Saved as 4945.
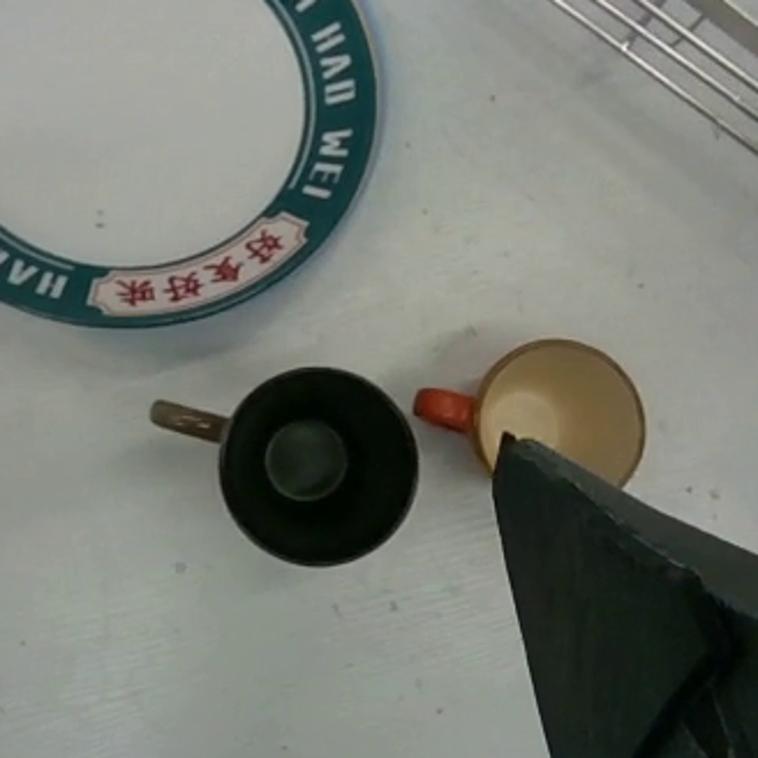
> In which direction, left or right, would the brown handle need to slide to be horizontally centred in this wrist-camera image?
right
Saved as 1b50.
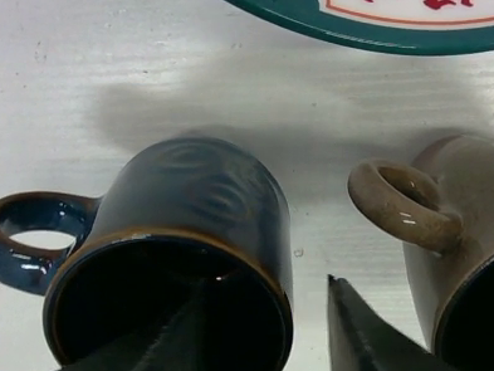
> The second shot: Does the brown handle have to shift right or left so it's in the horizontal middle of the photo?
left
